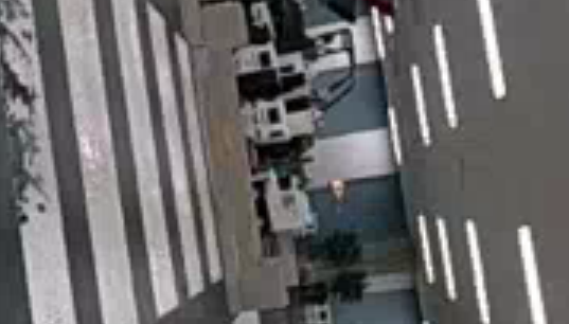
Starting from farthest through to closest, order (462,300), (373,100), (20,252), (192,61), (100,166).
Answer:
(373,100) → (462,300) → (192,61) → (100,166) → (20,252)

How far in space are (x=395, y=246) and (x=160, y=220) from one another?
10255 mm

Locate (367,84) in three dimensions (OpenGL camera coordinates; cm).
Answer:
(153.5, 151.4, -1420.8)

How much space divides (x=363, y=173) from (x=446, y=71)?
223.69 inches

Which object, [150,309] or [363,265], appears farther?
[363,265]

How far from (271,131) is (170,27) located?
379.0cm

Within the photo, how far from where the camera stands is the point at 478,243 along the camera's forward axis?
841.3 cm

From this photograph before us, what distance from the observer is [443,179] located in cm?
1021.5

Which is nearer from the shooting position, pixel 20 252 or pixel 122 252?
pixel 20 252

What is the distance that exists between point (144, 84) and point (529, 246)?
3.66 meters

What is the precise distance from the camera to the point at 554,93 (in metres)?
5.19

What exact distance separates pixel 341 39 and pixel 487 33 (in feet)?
20.40

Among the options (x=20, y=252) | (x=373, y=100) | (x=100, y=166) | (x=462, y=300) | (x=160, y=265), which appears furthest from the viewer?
(x=373, y=100)

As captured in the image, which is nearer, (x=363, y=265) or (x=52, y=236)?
(x=52, y=236)

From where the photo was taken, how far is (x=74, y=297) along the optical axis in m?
2.81

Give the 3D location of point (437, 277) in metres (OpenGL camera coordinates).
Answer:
(2.456, -1.946, -12.012)

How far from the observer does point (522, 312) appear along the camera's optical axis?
22.683ft

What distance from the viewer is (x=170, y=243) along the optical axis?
4661 mm

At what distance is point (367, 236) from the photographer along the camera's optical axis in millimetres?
14262

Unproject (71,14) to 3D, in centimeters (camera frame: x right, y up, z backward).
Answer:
(-107.2, 74.7, -338.5)

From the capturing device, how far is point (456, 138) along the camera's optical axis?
28.804 feet

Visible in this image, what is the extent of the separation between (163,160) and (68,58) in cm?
171.1

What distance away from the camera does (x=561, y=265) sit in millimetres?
5571
